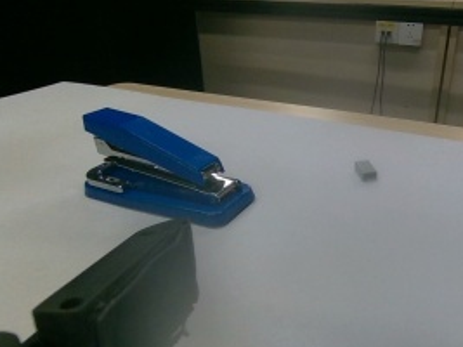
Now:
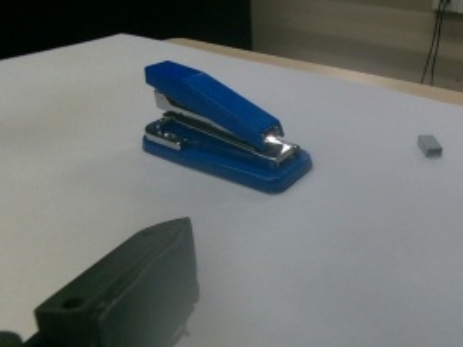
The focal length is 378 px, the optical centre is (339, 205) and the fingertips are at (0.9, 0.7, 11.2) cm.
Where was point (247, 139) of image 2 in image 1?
[187, 178]
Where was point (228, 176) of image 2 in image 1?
[170, 214]
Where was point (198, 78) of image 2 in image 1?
[137, 123]
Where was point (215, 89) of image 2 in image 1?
[154, 132]
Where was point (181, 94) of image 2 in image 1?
[121, 139]
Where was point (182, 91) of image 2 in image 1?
[122, 136]
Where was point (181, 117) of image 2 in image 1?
[122, 160]
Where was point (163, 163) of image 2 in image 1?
[106, 207]
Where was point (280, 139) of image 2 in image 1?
[221, 175]
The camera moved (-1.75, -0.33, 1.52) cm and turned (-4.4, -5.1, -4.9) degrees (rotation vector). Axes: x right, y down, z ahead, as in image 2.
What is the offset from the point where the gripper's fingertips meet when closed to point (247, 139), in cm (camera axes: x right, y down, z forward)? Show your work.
In image 1: (187, 178)
Lens distortion: small
Without the rotation = (187, 178) rotated by (4.4, 5.1, 4.9) degrees = (228, 139)
Parallax in x = 228 − 247 = -19 px
Pixels from centre = 228 − 339 = -111 px
Depth = (focal length × move right − pixels from centre × move ahead) ÷ parallax = (378 × (-1.75) − (-111) × 1.52) ÷ (-19) = (-661.5 − (-168.72)) ÷ (-19) = -492.78 ÷ (-19) = 25.9 cm
Right of the camera = (x − centre x) × depth ÷ focal length = (247 − 339) × 25.9 ÷ 378 = -6.3 cm
Down from the camera = (y − centre y) × depth ÷ focal length = (139 − 205) × 25.9 ÷ 378 = -4.5 cm
Offset = (right, down, depth) − fingertips = (-6.3, -4.5, 25.9) − (0.9, 0.7, 11.2) = (-7.2, -5.2, 14.7) cm
Between the fingers? no
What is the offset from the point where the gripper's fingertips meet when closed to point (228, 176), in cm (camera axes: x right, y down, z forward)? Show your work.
In image 1: (170, 214)
Lens distortion: small
Without the rotation = (170, 214) rotated by (4.4, 5.1, 4.9) degrees = (210, 173)
Parallax in x = 210 − 228 = -18 px
Pixels from centre = 210 − 339 = -129 px
Depth = (focal length × move right − pixels from centre × move ahead) ÷ parallax = (378 × (-1.75) − (-129) × 1.52) ÷ (-18) = (-661.5 − (-196.08)) ÷ (-18) = -465.42 ÷ (-18) = 25.9 cm
Right of the camera = (x − centre x) × depth ÷ focal length = (228 − 339) × 25.9 ÷ 378 = -7.6 cm
Down from the camera = (y − centre y) × depth ÷ focal length = (176 − 205) × 25.9 ÷ 378 = -2.0 cm
Offset = (right, down, depth) − fingertips = (-7.6, -2.0, 25.9) − (0.9, 0.7, 11.2) = (-8.5, -2.7, 14.7) cm
Between the fingers? no
